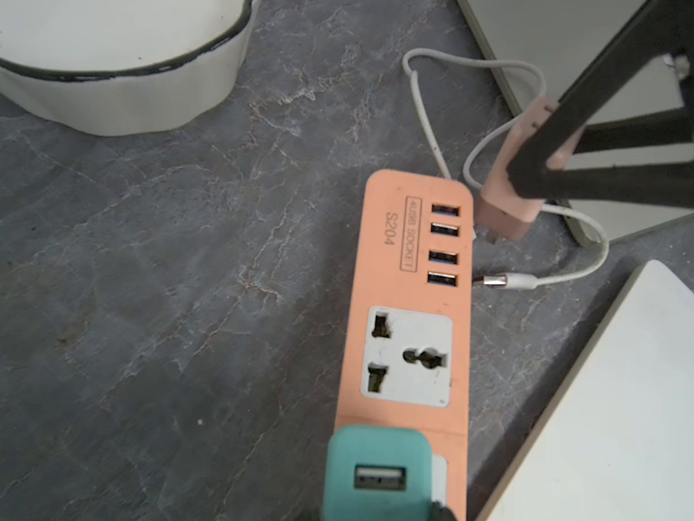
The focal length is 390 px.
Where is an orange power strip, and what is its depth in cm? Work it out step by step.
Pixel: (404, 376)
Edge pixels: (345, 346), (469, 349)
Apparent size = sqrt((469 - 345)^2 + (349 - 346)^2) = 124 px
Physical size: about 4.8 cm
Depth = focal length * physical size / apparent size = 390 * 4.8 / 124 = 15.1 cm
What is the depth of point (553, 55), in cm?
25.4
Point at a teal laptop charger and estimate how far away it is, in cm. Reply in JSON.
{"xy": [381, 460], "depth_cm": 9.3}
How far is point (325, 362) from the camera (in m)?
0.174
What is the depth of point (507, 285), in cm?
20.6
